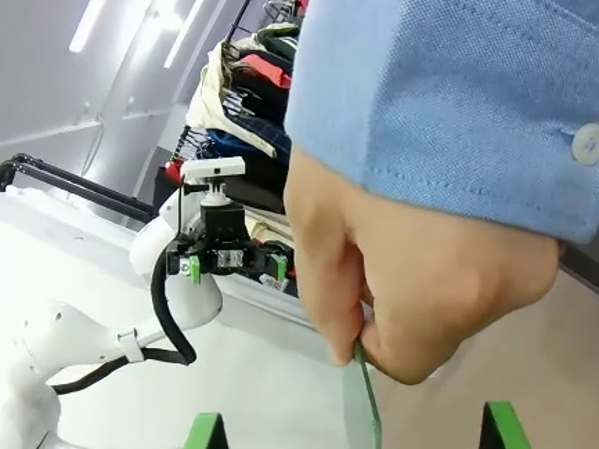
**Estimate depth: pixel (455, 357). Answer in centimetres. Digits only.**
57.7

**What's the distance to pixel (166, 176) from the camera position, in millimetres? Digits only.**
2017

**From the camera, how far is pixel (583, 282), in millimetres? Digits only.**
417

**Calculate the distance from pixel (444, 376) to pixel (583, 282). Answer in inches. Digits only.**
9.0

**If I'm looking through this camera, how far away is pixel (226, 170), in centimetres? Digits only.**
63.4

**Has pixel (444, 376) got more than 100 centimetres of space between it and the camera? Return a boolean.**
False

